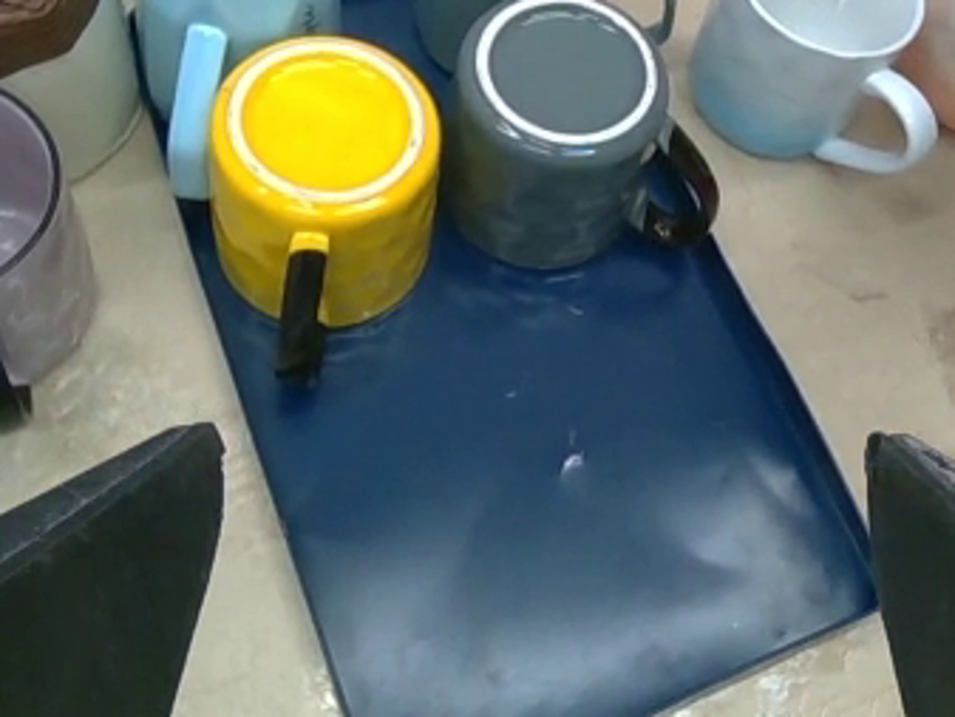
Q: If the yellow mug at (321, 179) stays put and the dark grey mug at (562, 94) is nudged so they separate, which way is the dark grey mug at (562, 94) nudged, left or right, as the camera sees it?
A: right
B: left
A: A: right
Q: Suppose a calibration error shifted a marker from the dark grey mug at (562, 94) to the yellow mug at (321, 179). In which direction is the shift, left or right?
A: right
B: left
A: B: left
